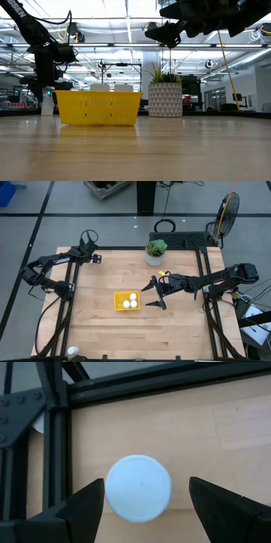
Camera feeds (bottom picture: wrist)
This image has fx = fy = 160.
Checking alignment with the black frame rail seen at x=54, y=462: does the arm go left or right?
Easy: left.
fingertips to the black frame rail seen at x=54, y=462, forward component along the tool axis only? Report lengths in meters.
That'd be 0.054 meters.
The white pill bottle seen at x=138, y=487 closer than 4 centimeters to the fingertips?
Yep
